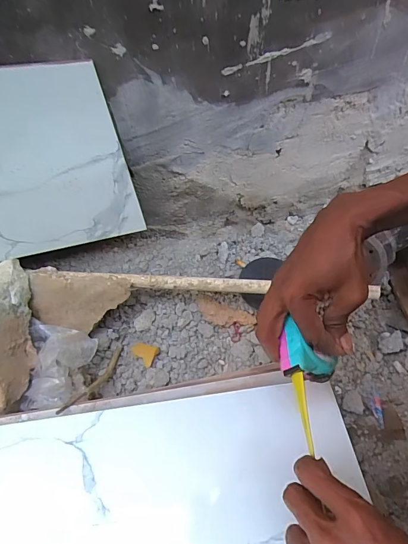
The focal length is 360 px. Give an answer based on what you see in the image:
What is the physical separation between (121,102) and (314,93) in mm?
241

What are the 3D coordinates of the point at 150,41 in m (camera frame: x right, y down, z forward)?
(-0.056, -0.243, 0.383)

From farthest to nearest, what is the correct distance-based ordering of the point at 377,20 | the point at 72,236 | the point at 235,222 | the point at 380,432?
1. the point at 235,222
2. the point at 72,236
3. the point at 380,432
4. the point at 377,20

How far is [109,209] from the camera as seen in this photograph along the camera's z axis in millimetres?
528

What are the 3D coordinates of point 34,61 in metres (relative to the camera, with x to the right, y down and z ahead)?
(-0.178, -0.222, 0.383)

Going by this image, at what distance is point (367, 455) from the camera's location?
473 millimetres

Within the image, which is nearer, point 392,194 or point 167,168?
point 392,194

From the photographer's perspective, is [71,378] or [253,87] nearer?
[253,87]

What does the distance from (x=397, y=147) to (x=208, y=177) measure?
29.3cm

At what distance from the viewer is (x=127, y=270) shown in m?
0.627

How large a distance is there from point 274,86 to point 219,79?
0.228 ft

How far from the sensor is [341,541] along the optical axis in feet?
0.744

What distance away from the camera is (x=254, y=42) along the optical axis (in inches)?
15.83

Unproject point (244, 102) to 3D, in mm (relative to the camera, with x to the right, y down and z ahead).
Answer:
(51, -213, 456)

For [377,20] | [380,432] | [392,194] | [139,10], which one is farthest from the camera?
[380,432]

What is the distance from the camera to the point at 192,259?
0.627 m

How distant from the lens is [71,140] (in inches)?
17.48

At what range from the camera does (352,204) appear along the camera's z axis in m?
0.326

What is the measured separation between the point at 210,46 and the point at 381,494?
22.43 inches

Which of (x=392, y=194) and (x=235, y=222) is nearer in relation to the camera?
(x=392, y=194)

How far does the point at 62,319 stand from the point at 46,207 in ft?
0.564

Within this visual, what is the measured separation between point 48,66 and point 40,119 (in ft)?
0.197

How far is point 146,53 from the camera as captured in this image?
15.50 inches
